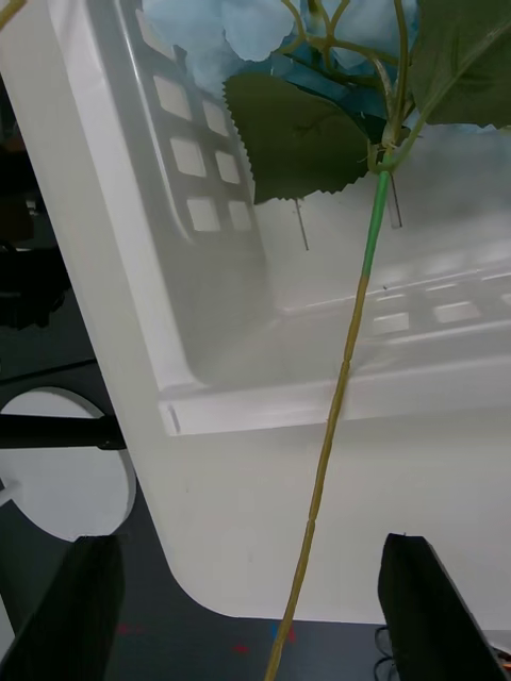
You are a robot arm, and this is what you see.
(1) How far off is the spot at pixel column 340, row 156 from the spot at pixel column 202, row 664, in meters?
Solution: approx 1.784 meters
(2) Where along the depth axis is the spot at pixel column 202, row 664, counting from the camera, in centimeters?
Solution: Maybe 145.3 centimeters.
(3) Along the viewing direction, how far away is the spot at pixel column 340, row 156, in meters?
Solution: Maybe 0.165 meters.
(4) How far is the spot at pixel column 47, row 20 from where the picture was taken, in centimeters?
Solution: It's 26.0 centimeters away.
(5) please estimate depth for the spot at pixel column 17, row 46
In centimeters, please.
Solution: Looks like 27.1 centimeters.
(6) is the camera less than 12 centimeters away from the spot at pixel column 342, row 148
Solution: no
